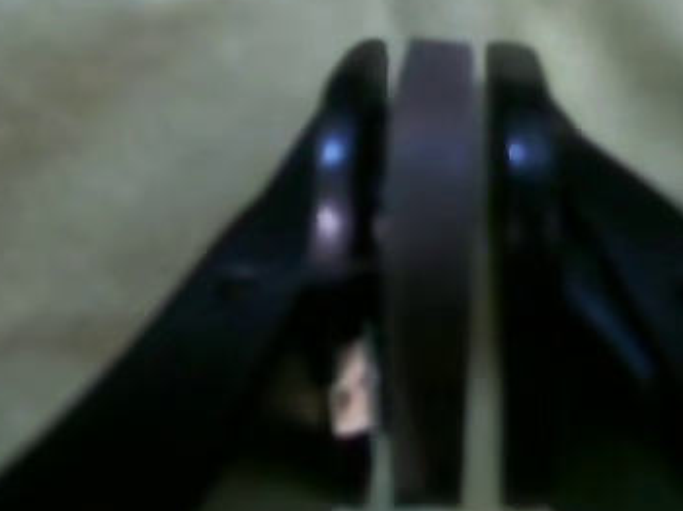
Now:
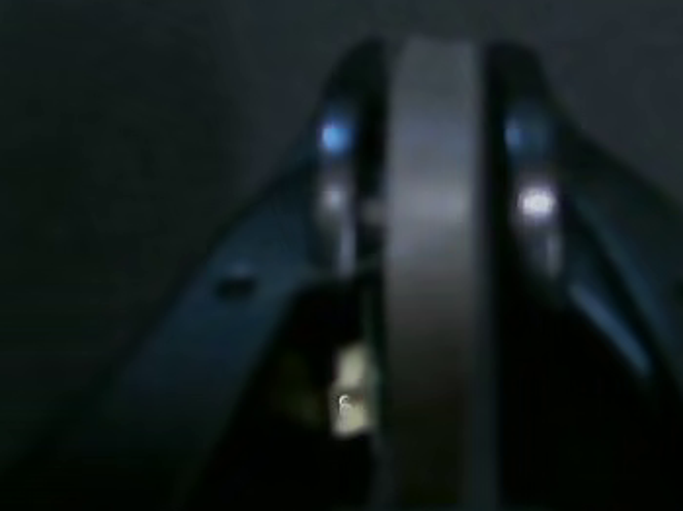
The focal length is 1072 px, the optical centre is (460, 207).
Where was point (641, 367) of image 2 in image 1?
on the gripper
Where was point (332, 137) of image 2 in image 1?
on the gripper
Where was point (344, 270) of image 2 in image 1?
on the gripper
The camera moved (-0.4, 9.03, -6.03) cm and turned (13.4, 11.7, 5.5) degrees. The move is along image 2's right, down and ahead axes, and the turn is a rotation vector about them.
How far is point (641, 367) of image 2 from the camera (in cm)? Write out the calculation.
Same point in image 1: it moves with the camera, so can't triangulate
Depth ~ 7.7 cm
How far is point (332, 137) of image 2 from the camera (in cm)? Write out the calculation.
Same point in image 1: it moves with the camera, so can't triangulate
Depth ~ 9.6 cm
